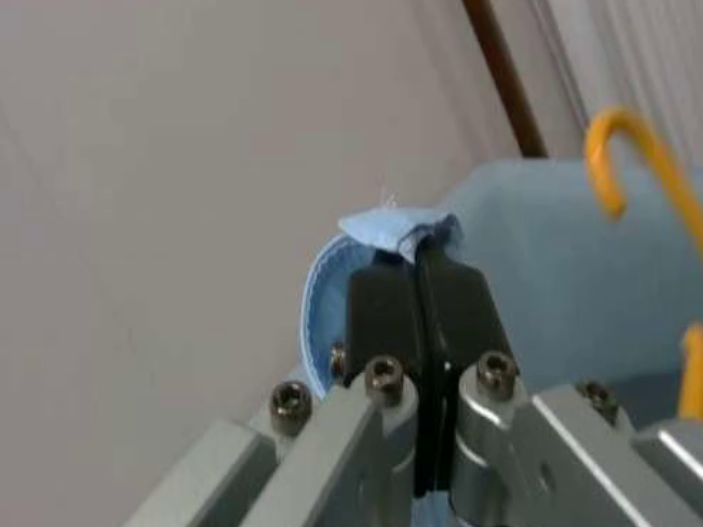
(1) I'd like the distance from the camera to the spot at pixel (270,212). Report lengths in cm.
Solution: Relative to the camera, the spot at pixel (270,212) sits at a depth of 71.2cm.
(2) How far is the spot at pixel (176,227) from me, looking through this camera, in cm?
Solution: The z-distance from the camera to the spot at pixel (176,227) is 62.9cm.
(3) Please report the distance between the lens and the spot at pixel (653,57). Report lengths in cm.
Solution: From the viewpoint of this photo, the spot at pixel (653,57) is 100.7cm away.
(4) the camera and the spot at pixel (56,70) less than 43cm apart?
Solution: No
